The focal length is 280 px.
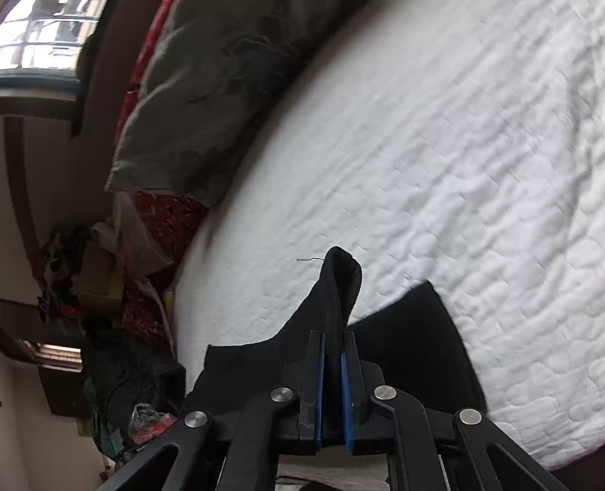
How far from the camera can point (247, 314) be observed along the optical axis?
368 millimetres

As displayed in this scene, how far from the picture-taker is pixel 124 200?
0.72m

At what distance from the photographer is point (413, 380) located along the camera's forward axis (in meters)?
0.16

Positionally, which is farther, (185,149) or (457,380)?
(185,149)

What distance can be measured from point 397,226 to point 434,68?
15.0 centimetres

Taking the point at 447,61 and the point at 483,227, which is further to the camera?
the point at 447,61

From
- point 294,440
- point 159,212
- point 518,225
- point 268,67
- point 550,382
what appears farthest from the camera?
point 159,212

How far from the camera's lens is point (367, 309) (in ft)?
0.70

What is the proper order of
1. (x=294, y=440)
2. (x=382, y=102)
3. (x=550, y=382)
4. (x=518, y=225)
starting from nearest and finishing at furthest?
(x=294, y=440) < (x=550, y=382) < (x=518, y=225) < (x=382, y=102)

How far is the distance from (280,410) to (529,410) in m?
0.15

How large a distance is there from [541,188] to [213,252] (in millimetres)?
534

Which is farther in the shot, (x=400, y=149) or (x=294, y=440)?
(x=400, y=149)

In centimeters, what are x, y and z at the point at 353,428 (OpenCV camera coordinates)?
(1.3, 4.8, 6.2)

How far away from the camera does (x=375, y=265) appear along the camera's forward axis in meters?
0.21

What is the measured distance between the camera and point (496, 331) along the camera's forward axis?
0.13 metres

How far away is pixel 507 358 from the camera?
121 millimetres

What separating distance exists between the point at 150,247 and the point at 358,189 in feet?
2.44

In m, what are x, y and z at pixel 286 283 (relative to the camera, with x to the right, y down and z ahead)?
(-0.018, 0.042, 0.305)

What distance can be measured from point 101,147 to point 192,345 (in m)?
0.71

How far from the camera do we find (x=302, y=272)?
28.8cm

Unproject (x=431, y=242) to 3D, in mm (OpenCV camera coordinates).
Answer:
(89, -3, 179)

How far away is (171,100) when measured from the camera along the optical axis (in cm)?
37.9

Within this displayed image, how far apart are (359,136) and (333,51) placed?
18.7 centimetres
